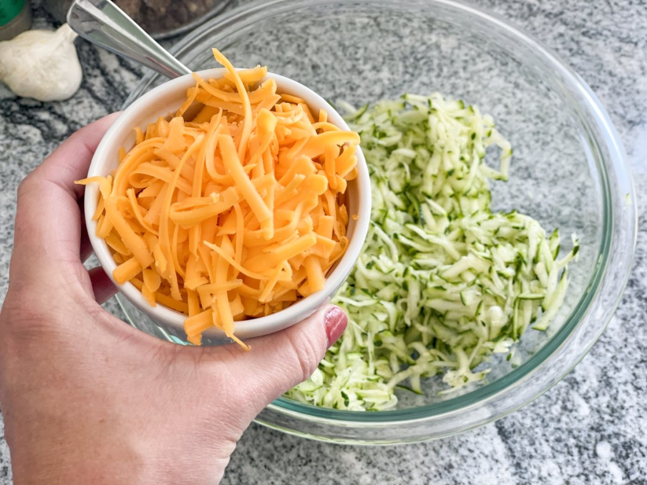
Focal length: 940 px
Operator: narrower than 0.2 m, the bowl rim at x=242, y=325? Answer in JSON.
Robot: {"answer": true}
